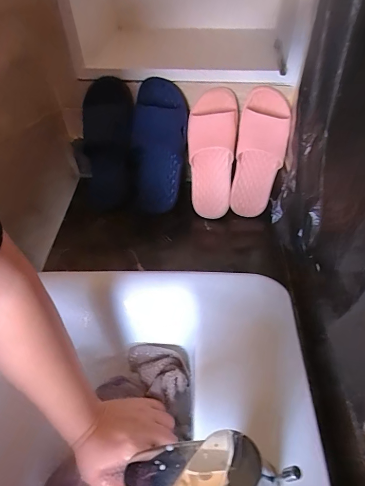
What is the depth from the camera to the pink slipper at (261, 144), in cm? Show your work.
Opposite edges: (269, 86), (253, 217)
True span parallel to the image plane ≈ 27.7 cm
Span in the image = √((269 - 253)² + (217 - 86)²) = 132 px
Focal length ≈ 320 px
Distance = focal length × true span / span in the image = 320 × 27.7 / 132 = 67.2 cm
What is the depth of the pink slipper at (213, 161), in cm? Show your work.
Opposite edges: (217, 87), (205, 218)
True span parallel to the image plane ≈ 27.7 cm
Span in the image = √((217 - 205)² + (218 - 87)²) = 132 px
Distance = focal length × true span / span in the image = 320 × 27.7 / 132 = 67.2 cm
